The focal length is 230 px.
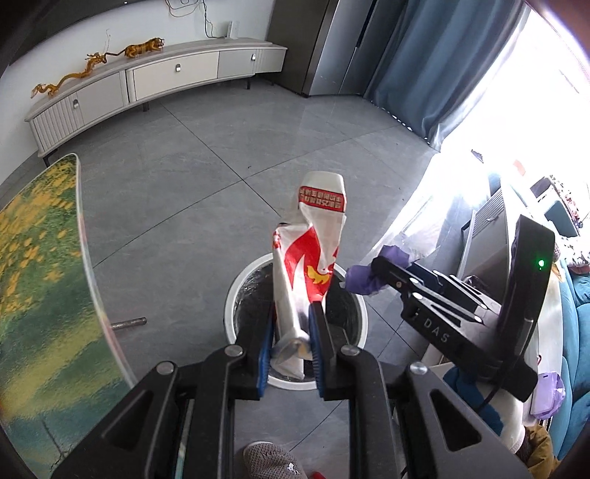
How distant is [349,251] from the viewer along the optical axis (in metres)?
0.79

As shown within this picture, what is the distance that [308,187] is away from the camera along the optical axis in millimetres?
146

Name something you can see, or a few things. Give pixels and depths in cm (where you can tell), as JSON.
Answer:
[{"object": "red-white wrapper", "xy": [313, 254], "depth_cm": 13.4}, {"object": "rug", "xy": [37, 265]}]

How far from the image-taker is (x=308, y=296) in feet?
0.40

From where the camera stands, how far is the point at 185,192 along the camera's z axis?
0.77 metres

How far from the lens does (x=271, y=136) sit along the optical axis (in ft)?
3.53

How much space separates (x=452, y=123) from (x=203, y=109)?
6.500ft

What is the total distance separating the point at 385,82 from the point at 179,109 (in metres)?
1.79

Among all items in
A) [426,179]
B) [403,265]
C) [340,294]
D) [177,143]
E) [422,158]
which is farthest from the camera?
[422,158]

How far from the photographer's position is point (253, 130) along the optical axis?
3.541 ft

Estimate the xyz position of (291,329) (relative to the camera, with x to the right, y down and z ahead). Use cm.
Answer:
(0.0, 3.6, 9.6)

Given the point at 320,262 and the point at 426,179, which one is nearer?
the point at 320,262

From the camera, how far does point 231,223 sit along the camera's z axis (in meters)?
0.74

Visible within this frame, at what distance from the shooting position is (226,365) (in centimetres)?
6.7

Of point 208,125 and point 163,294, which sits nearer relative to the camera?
point 163,294

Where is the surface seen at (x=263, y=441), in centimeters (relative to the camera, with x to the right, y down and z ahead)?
(-7.3, 48.7, 41.4)

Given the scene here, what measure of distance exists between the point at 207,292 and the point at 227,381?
58.6 centimetres

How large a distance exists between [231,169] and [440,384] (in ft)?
3.13
